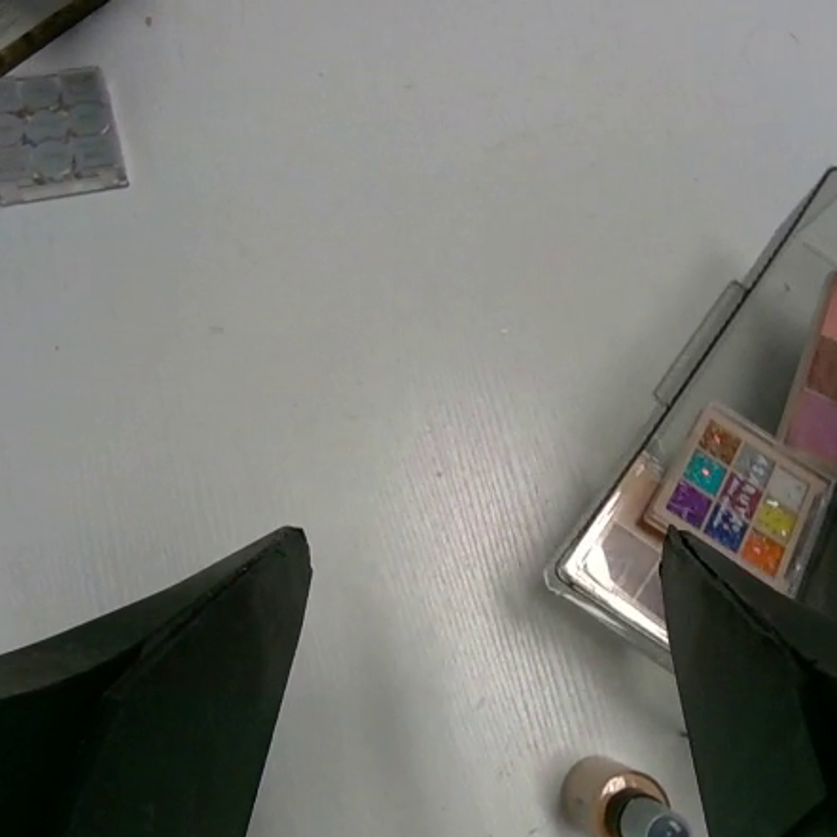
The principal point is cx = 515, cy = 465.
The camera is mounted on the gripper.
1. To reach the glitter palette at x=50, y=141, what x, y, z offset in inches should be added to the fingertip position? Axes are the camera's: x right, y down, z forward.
[-9.6, -7.5, 9.6]
